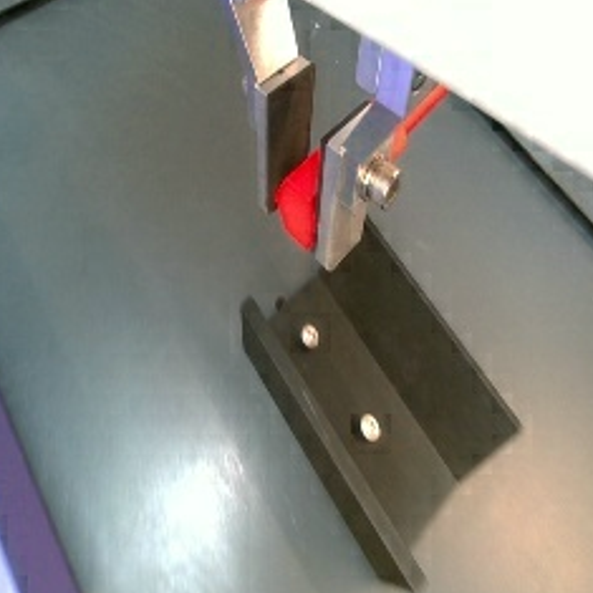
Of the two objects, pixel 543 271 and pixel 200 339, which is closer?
pixel 200 339

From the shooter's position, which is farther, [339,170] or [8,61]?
[8,61]

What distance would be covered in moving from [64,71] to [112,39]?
4.1cm

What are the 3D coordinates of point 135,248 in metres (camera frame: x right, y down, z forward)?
(-0.103, -0.023, 0.247)

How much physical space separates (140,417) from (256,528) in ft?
0.256

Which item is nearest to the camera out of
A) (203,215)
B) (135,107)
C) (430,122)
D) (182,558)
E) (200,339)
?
(182,558)

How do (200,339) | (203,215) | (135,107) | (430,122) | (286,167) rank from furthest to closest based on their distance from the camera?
(430,122)
(135,107)
(203,215)
(200,339)
(286,167)

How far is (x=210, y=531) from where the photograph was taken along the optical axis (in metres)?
0.202

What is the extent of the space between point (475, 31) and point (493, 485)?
8.22 inches

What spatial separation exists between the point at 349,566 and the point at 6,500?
0.161 metres

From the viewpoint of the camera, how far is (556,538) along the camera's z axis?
0.716 feet

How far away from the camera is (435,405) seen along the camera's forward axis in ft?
0.711

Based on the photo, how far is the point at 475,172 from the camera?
0.964 ft

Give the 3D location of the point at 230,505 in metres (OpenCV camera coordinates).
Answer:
(-0.035, 0.083, 0.207)

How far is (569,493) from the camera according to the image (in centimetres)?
22.7

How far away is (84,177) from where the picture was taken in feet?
0.852

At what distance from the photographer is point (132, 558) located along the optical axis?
0.194 m

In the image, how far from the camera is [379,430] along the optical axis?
0.214 m

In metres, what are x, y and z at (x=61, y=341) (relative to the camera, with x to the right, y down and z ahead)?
(-0.137, 0.020, 0.224)

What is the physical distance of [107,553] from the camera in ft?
0.635

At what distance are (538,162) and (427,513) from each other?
0.210 meters

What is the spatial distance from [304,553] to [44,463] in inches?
5.58

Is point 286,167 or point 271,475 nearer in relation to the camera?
point 286,167
